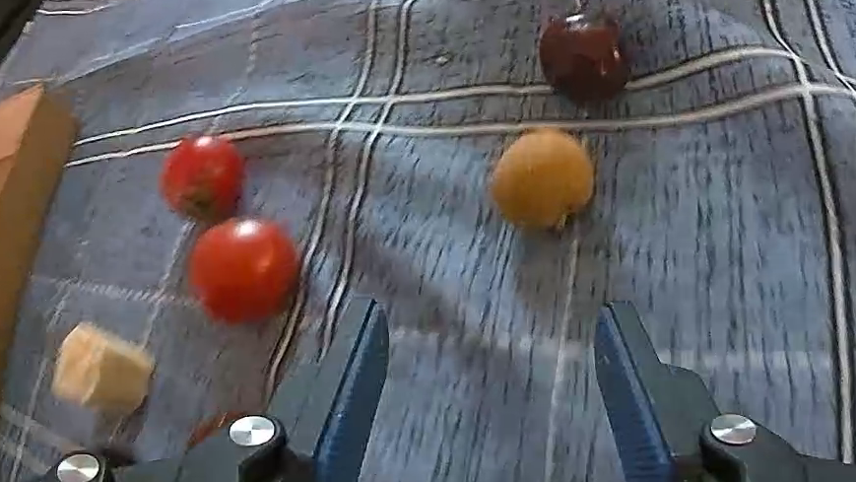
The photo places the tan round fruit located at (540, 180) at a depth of 15.5 centimetres.
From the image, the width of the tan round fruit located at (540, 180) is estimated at 2.8 centimetres.
